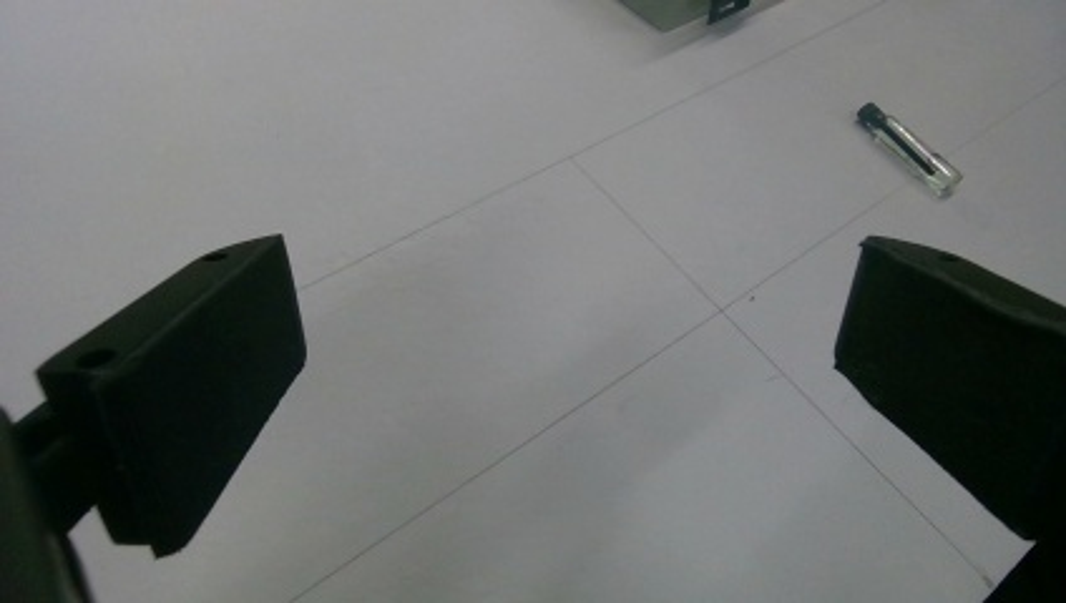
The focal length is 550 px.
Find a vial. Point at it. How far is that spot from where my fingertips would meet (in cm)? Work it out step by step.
Where the fingertips would meet: at (557, 278), depth ≈ 10.8 cm
Vial: at (908, 149), depth ≈ 23.7 cm
Ahead = object depth - fingertip depth = 23.7 - 10.8 = 12.9 cm
Right of the fingertips ≈ 16.0 cm
Down from the fingertips ≈ -6.2 cm
Straight-line distance = √(ahead² + right² + down²) = √(12.9² + 16.0² + (-6.2)²) = 21.5 cm
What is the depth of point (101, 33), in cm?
27.4
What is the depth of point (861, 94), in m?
0.262
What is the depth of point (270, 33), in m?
0.278
